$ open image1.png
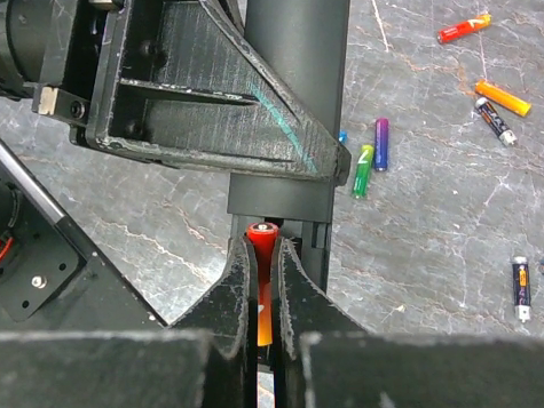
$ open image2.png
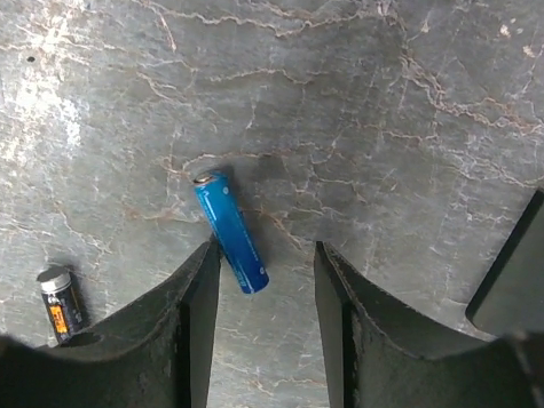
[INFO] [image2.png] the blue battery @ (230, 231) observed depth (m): 0.14
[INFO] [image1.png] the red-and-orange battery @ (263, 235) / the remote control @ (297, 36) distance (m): 0.07
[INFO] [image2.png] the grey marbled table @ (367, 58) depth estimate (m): 0.13
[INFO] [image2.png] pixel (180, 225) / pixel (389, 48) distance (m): 0.09
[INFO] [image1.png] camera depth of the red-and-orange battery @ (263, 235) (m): 0.14
